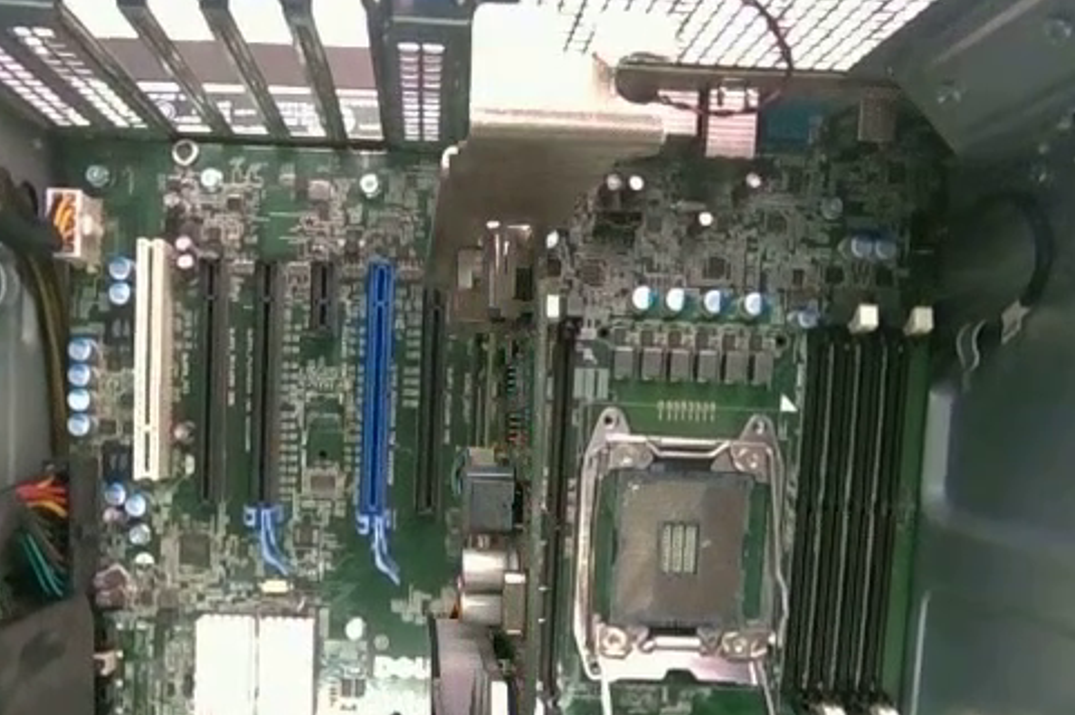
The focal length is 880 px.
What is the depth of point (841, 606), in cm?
33.4
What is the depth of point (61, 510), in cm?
30.5
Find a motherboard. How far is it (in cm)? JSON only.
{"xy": [622, 447], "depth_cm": 32.5}
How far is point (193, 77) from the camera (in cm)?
26.2
